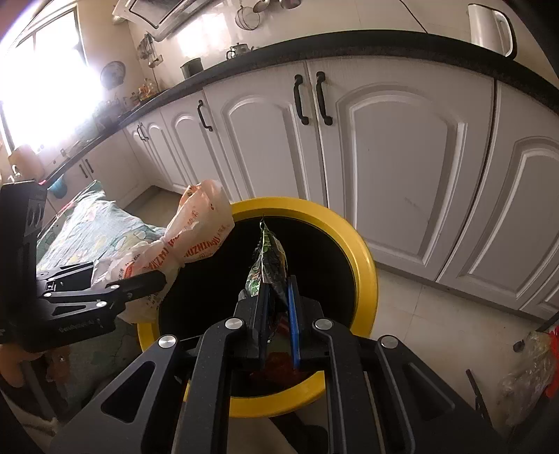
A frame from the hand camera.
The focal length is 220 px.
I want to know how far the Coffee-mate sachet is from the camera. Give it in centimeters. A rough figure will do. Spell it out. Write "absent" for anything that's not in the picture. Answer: absent
